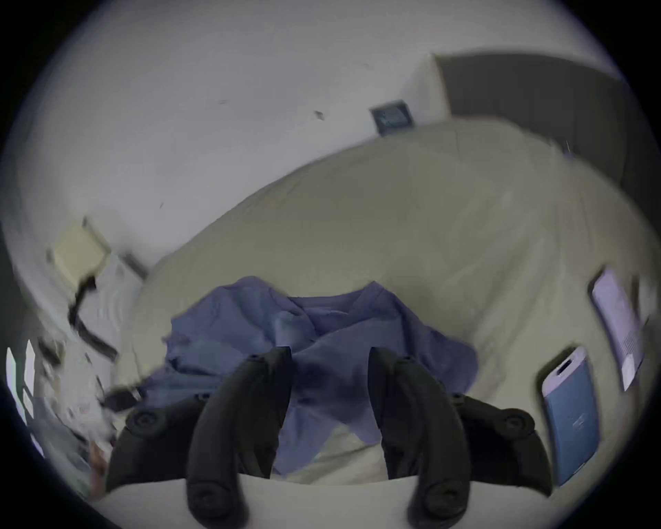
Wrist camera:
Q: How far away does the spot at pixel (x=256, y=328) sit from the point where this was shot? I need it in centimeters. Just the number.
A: 24.1
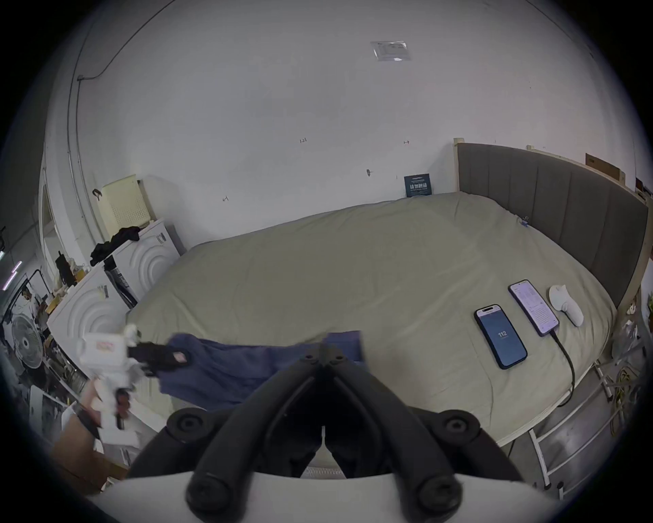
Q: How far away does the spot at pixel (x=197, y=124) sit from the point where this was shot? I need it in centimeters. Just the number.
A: 89.7
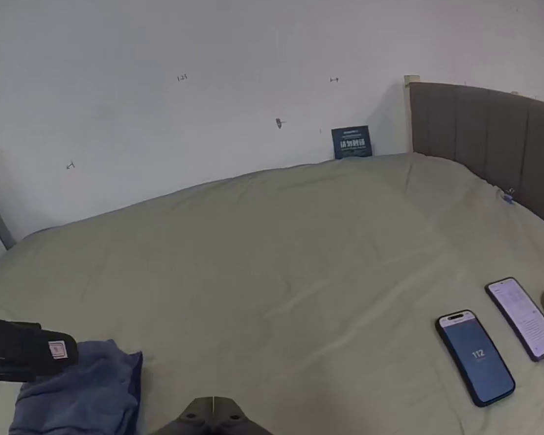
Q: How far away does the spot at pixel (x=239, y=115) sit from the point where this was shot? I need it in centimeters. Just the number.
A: 112.2
